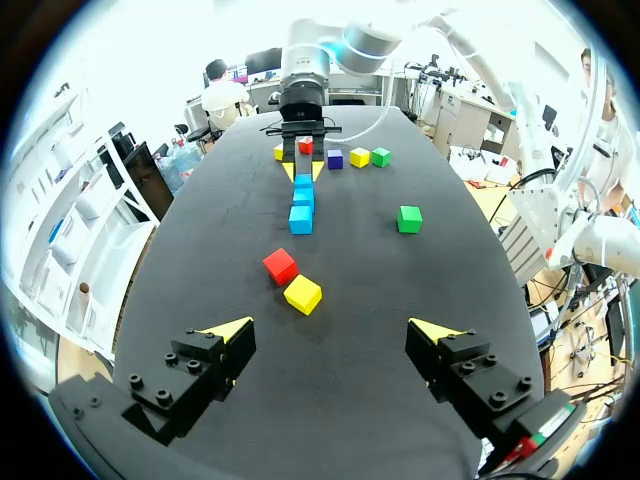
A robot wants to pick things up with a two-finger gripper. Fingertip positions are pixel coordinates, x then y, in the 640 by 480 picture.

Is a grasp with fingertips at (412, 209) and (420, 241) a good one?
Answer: Yes

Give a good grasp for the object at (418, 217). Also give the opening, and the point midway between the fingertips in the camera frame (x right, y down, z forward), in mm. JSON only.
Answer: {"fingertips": [[391, 223], [423, 224]], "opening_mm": 55, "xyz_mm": [123, -32, 316]}

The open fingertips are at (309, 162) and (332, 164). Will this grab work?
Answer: No

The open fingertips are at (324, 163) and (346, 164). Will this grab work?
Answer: Yes

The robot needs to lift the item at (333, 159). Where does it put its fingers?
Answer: [[323, 163], [347, 163]]

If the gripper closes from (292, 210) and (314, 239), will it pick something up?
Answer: No

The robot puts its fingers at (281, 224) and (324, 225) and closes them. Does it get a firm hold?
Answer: Yes

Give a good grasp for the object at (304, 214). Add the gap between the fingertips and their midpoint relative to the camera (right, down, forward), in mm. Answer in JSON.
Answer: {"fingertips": [[286, 225], [319, 223]], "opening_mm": 52, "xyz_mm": [-42, -31, 322]}

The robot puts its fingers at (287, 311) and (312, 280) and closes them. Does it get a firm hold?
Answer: Yes

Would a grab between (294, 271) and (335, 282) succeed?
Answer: No

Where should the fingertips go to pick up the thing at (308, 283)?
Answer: [[294, 317], [318, 282]]

